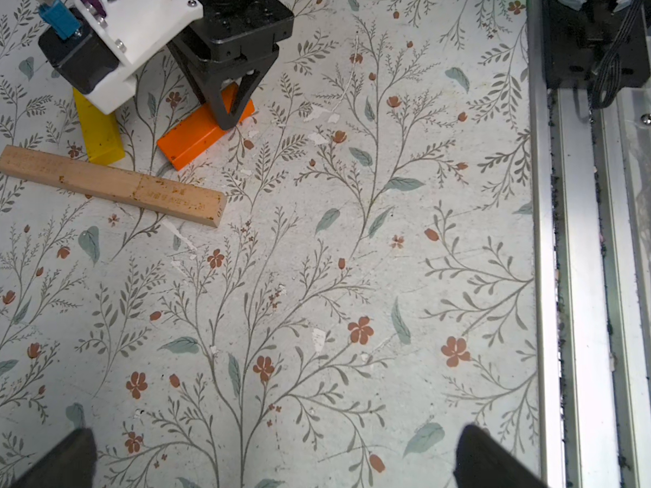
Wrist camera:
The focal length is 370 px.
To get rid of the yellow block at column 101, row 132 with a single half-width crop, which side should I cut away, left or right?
Left
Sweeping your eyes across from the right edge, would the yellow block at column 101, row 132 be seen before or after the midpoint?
After
